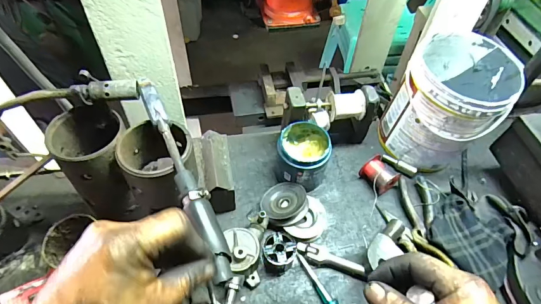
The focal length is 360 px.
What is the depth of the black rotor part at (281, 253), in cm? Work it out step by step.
Edges: (278, 231), (278, 275)
Physical size ≈ 7.0 cm
Size in the image = 275 − 231 = 44 px
Distance = focal length × physical size / size in the image = 360 × 7.0 / 44 = 57.3 cm
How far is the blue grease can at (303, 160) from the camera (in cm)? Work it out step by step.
Edges: (306, 121), (307, 191)
Physical size ≈ 12.7 cm
Size in the image = √((307 − 306)² + (191 − 121)²) = 70 px
Distance = focal length × physical size / size in the image = 360 × 12.7 / 70 = 65.3 cm
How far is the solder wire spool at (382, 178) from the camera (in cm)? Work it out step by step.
Edges: (366, 161), (391, 188)
Physical size ≈ 6.8 cm
Size in the image = √((391 − 366)² + (188 − 161)²) = 37 px
Distance = focal length × physical size / size in the image = 360 × 6.8 / 37 = 66.2 cm
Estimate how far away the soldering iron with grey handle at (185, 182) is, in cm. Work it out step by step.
Edges: (149, 81), (227, 281)
Physical size ≈ 24.2 cm
Size in the image = √((227 − 149)² + (281 − 81)²) = 215 px
Distance = focal length × physical size / size in the image = 360 × 24.2 / 215 = 40.5 cm
